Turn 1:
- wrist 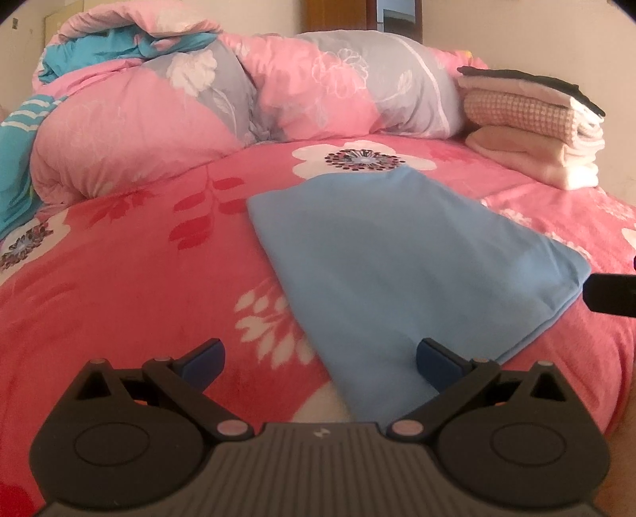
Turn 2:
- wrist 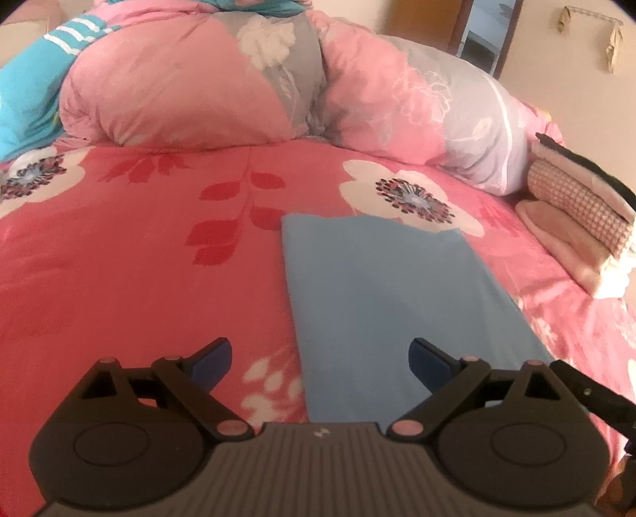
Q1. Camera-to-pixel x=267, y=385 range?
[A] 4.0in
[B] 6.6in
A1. [B]

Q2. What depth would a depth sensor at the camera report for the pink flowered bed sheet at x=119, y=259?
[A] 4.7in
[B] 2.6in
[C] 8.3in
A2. [C]

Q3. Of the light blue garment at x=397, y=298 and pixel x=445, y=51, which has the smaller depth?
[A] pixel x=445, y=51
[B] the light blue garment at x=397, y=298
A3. [B]

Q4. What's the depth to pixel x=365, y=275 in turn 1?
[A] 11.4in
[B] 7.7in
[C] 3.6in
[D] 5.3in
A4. [B]

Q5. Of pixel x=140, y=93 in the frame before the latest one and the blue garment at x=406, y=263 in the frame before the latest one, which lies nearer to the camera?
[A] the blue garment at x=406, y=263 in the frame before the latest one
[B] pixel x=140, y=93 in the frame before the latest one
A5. [A]

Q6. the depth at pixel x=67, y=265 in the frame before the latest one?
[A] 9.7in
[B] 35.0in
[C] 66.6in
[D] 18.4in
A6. [A]

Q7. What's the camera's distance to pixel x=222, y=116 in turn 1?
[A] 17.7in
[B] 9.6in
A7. [A]

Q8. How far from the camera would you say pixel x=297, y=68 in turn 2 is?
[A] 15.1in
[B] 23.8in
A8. [A]

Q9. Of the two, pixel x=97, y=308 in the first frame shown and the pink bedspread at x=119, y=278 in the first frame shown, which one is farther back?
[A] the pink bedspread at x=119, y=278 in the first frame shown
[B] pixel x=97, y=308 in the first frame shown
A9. [A]

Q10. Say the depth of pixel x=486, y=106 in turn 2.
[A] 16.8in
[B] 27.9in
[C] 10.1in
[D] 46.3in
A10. [A]

